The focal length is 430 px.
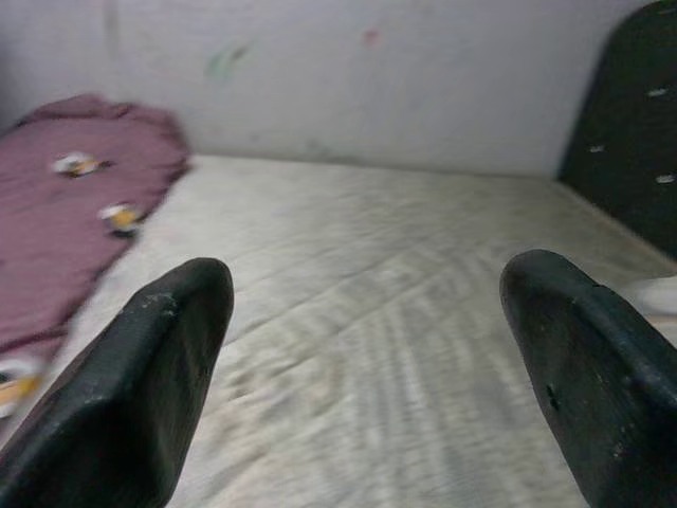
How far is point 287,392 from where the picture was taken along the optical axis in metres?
0.57

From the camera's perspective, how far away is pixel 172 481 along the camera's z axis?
7.4cm

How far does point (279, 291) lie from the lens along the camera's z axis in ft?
2.48

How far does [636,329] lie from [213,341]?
0.254 feet

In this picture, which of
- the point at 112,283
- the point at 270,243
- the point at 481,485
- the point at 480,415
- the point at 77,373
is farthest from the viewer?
the point at 270,243

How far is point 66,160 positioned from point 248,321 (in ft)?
2.39

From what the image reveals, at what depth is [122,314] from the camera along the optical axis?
0.07 m

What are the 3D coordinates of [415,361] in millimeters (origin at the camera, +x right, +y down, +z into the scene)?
(109, 160, 640)

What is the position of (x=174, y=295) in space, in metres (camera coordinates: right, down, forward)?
(-0.029, 0.007, 0.074)

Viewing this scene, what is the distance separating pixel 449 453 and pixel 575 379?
496mm

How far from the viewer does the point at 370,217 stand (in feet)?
3.45

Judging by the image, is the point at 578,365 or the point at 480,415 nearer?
the point at 578,365

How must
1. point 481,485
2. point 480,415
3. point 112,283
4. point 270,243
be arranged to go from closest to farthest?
point 481,485, point 480,415, point 112,283, point 270,243

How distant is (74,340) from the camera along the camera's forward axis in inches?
24.08

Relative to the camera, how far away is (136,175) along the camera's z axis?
1.05 metres

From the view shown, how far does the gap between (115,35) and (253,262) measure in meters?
0.84

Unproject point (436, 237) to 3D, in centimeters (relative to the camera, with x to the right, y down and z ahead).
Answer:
(21.8, -3.7, 99.5)

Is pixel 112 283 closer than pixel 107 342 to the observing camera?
No

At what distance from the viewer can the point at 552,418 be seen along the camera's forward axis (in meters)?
0.08

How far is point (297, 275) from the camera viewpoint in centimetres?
80.4

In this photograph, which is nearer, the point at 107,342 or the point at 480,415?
the point at 107,342

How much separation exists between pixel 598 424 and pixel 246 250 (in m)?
0.83
